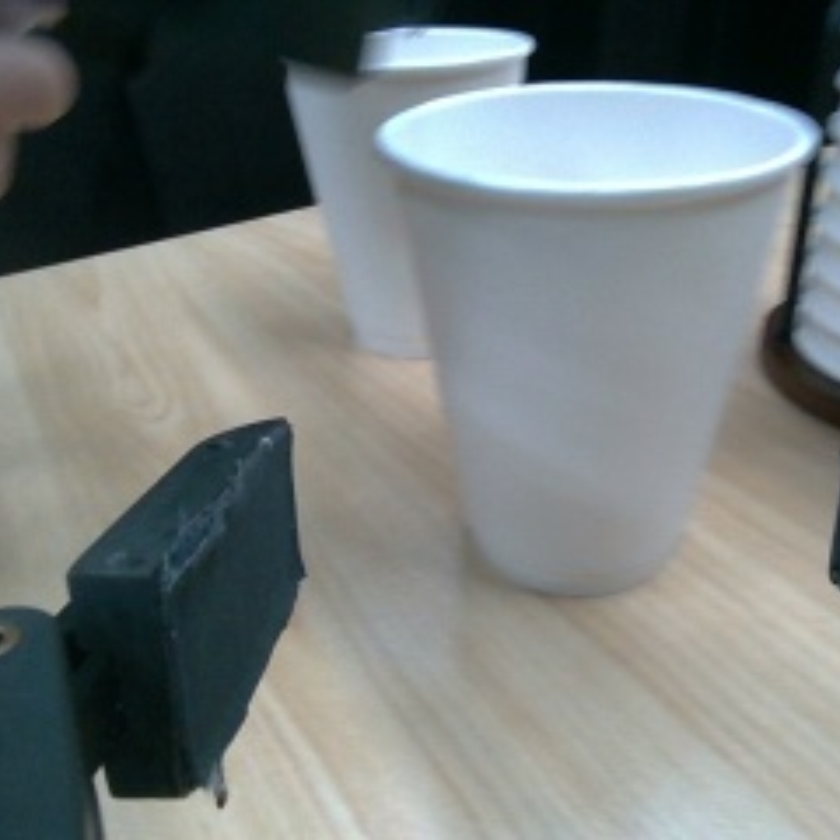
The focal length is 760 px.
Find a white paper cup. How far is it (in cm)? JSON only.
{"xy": [596, 194], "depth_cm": 12.9}
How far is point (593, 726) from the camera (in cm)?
16.6
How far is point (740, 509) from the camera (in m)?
0.224
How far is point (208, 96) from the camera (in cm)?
105.9
